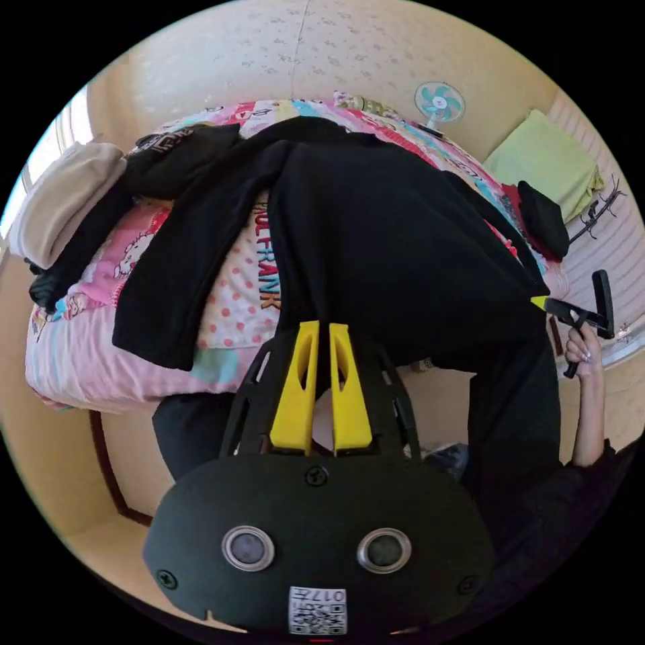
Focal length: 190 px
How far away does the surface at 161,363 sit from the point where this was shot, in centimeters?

Around 15.6cm.

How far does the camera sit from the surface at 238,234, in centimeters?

21.1cm, roughly.

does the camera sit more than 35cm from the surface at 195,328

No.

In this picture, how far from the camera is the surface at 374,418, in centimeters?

Close to 6.8cm.

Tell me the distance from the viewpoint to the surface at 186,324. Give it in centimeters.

That's 16.8cm.

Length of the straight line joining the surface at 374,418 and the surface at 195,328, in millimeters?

191mm

